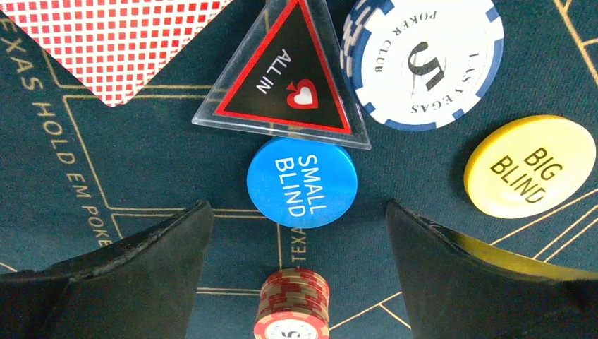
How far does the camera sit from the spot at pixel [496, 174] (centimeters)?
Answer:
13.0 cm or so.
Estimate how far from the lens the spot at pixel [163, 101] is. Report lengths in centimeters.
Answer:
Close to 12.5 cm.
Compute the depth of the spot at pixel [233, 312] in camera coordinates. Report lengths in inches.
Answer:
The camera is 7.9 in from the spot at pixel [233, 312].
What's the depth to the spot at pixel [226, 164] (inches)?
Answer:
About 5.5 in from the camera.
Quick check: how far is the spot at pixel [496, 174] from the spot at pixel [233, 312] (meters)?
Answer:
About 0.174 m.
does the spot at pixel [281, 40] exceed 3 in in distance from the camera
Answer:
yes
